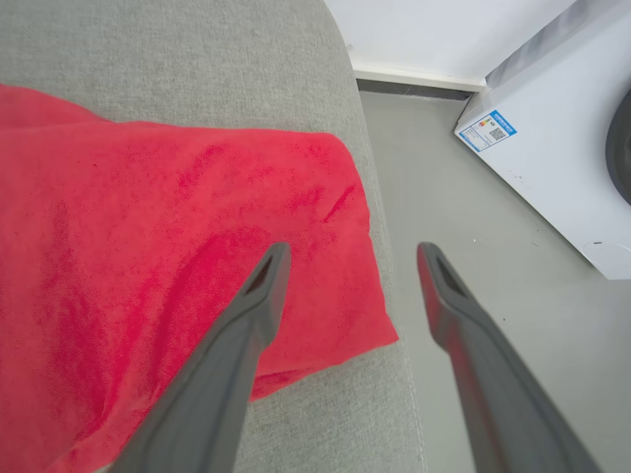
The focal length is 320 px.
Prompt: What's the straight distance from the garment at (127, 249) over to the spot at pixel (106, 343) in inches? Roughly is fine.
Response: approximately 2 inches

Prompt: Is the garment at (127, 249) farther from the camera than the spot at pixel (249, 74), or is it the other way around?
Response: the spot at pixel (249, 74)

Prompt: What depth does the camera see the spot at pixel (106, 343) at in inches? Roughly is fine.
Response: approximately 6 inches

Prompt: camera to the spot at pixel (102, 19) distance pls
I need it in inches. Roughly is fine.
Response: approximately 8 inches

Prompt: The spot at pixel (235, 391) is less than 1.2 inches from camera, true? Answer yes or no.
Response: no

Prompt: distance from the spot at pixel (235, 391) to the spot at pixel (249, 74) in inches? Roughly is fine.
Response: approximately 8 inches

